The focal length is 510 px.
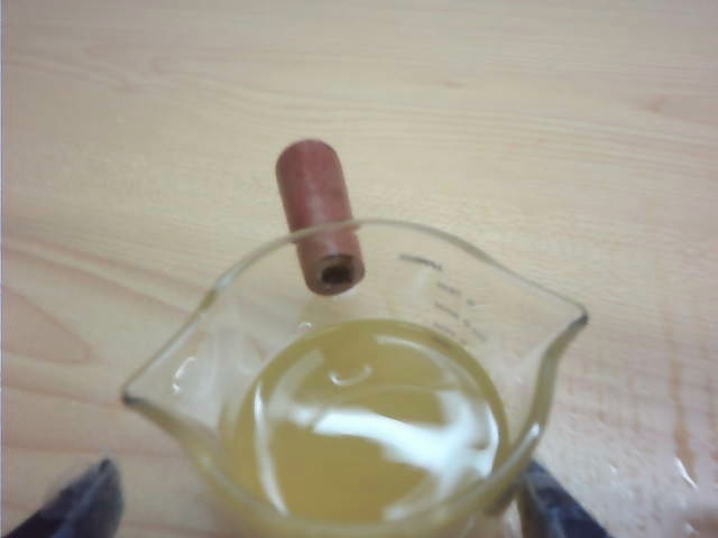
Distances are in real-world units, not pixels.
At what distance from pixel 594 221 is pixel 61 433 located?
17.7 cm

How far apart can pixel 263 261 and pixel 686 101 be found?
0.208 m

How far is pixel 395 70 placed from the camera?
0.270 metres

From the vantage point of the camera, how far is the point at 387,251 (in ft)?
0.573

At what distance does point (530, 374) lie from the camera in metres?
0.139

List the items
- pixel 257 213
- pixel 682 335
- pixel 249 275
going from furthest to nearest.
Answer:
pixel 257 213, pixel 249 275, pixel 682 335

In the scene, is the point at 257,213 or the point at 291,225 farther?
the point at 257,213

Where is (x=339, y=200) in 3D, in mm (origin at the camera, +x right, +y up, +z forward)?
(-7, 17, 128)

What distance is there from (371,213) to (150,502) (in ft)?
0.377

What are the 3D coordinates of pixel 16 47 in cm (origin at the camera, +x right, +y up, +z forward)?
(-21.4, 13.5, 31.2)

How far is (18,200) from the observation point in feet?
0.664

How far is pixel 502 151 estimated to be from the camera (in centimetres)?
21.4

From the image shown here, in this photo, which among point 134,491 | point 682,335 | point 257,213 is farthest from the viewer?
point 257,213

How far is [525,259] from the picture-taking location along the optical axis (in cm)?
17.0

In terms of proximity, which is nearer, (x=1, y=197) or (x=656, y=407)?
(x=656, y=407)

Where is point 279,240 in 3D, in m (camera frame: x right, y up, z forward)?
(-0.030, 0.009, 0.177)

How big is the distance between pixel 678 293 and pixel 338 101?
16.8 cm

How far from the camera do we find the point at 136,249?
180 mm

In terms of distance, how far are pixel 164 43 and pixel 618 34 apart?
0.263 meters

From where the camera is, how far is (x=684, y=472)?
0.391ft

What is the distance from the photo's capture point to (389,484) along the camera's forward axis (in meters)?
0.123

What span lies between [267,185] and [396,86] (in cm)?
9.6
